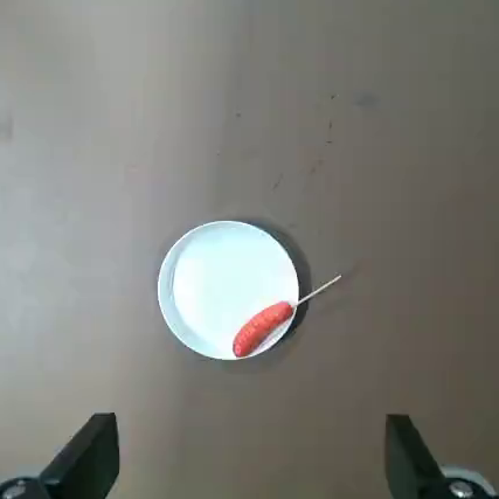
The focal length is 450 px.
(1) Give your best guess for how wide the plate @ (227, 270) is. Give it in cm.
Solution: around 18.0 centimetres
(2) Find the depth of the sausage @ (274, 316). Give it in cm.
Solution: around 57.6 centimetres
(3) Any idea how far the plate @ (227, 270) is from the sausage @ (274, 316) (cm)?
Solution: around 8.6 centimetres
